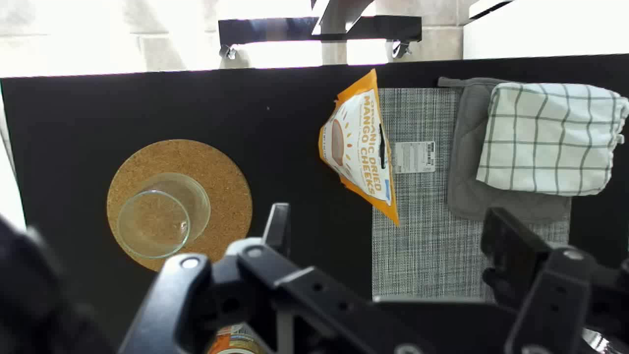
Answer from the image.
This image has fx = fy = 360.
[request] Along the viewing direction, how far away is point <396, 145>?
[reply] 516 millimeters
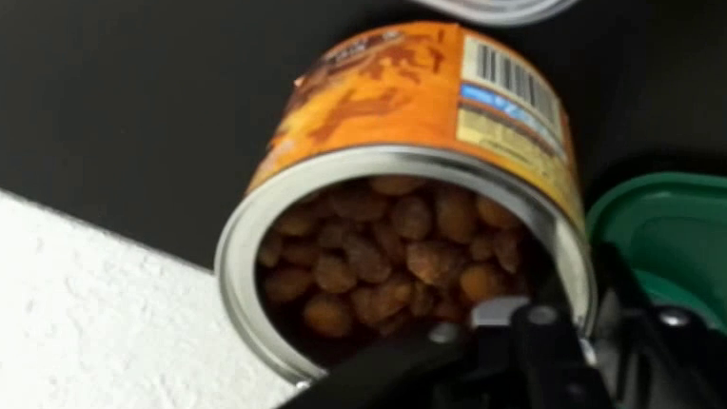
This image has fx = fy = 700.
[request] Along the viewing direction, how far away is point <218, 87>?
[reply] 224 millimeters
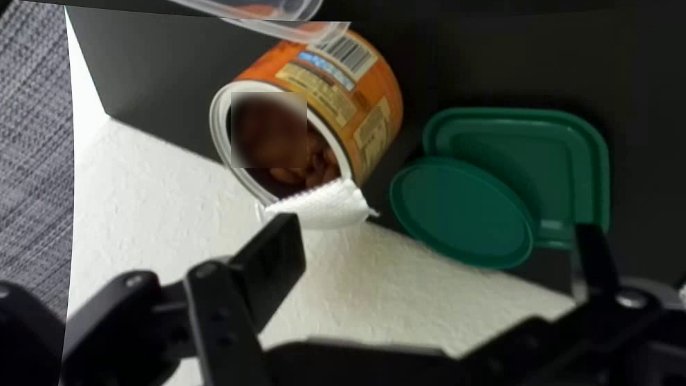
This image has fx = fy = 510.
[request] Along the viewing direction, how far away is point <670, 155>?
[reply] 243 millimeters
